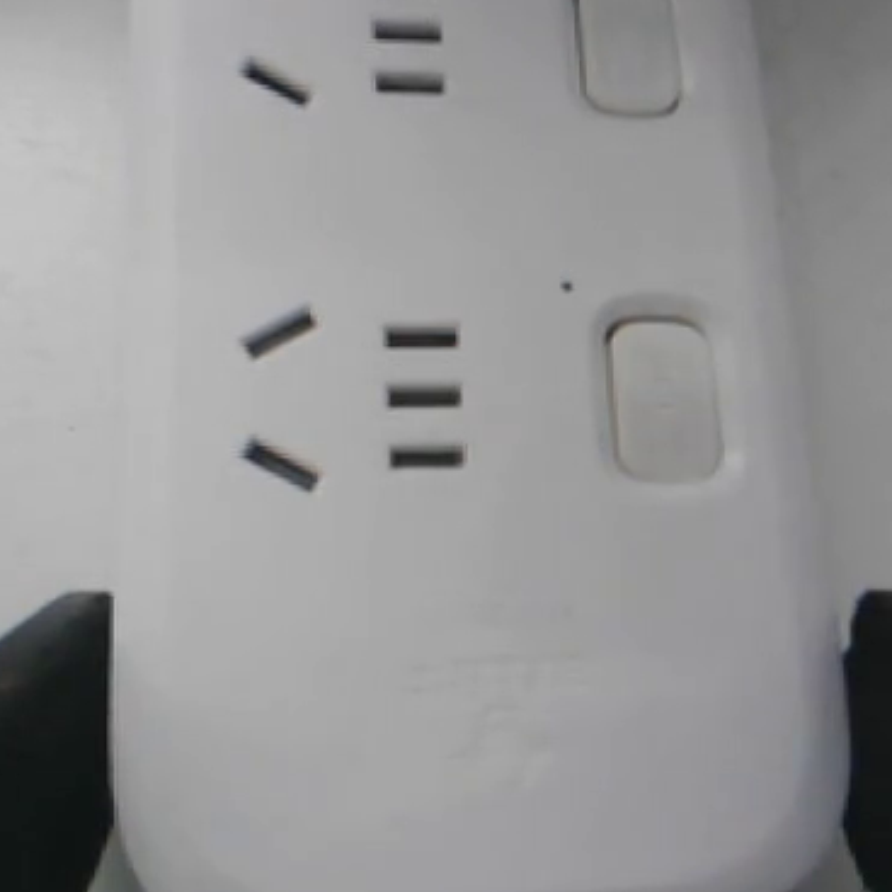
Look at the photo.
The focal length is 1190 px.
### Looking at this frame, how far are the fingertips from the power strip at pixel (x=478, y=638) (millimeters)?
12 mm

